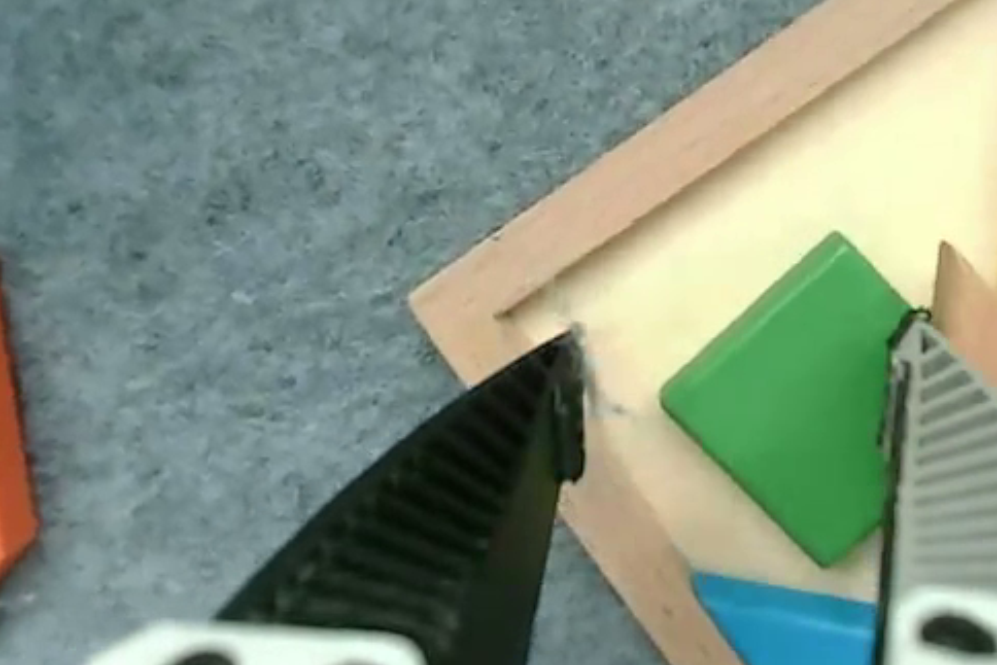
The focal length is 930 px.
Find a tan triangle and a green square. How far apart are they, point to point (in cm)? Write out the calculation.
Tan triangle: pixel (973, 316), depth ≈ 12.9 cm
Green square: pixel (781, 398), depth ≈ 13.2 cm
Difference in the image plane ≈ 2.8 cm
Depth difference = 13.2 - 12.9 = 0.3 cm
Total distance = sqrt(difference in the image plane^2 + depth difference^2) = sqrt(2.8^2 + 0.3^2) = 2.8 cm
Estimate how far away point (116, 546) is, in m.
0.152
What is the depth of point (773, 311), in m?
0.131
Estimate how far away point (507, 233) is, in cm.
13.2
